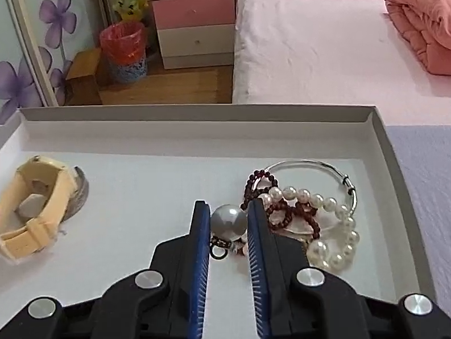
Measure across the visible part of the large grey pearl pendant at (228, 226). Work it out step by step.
True size ≈ 1.4 cm
Endpoints: (228, 204), (228, 241)
Size in the image = 241 - 204 = 37 px
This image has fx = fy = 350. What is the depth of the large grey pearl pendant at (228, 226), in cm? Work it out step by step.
Depth = focal length * true size / size in the image = 350 * 1.4 / 37 = 13.2 cm
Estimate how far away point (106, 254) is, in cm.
20.6
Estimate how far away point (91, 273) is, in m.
0.193
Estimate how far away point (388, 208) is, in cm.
20.8
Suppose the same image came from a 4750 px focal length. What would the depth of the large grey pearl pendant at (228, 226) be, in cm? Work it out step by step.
Depth = focal length * true size / size in the image = 4750 * 1.4 / 37 = 179.7 cm
